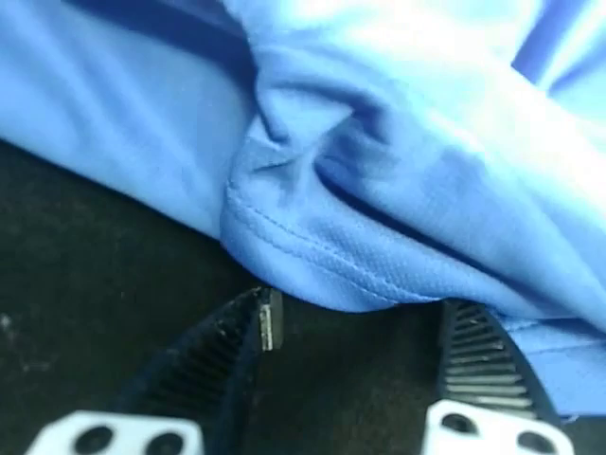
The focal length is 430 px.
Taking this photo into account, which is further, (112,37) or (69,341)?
(69,341)

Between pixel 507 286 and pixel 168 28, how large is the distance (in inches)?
4.46

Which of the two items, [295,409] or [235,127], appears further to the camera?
[295,409]

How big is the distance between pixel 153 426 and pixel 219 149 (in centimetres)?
7.3

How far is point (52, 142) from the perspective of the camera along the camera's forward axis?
118 mm

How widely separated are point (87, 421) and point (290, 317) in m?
0.07

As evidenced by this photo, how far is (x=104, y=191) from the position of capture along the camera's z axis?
13.0 centimetres

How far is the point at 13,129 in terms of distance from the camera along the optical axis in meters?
0.12

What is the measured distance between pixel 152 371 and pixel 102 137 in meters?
0.07

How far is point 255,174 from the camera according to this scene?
11.5 centimetres

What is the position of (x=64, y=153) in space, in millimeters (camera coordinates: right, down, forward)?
(-68, -21, 119)

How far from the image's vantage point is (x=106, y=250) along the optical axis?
138 mm

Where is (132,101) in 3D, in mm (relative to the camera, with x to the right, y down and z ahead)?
(-49, -34, 117)

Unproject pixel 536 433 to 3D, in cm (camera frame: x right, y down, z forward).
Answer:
(3.8, 3.5, 7.3)

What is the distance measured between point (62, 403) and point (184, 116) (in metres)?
0.12

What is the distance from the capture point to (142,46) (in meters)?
0.11

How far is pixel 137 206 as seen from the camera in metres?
0.13

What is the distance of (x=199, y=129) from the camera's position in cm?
11.9

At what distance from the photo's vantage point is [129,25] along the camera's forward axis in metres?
0.11

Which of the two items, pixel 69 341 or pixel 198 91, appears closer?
pixel 198 91
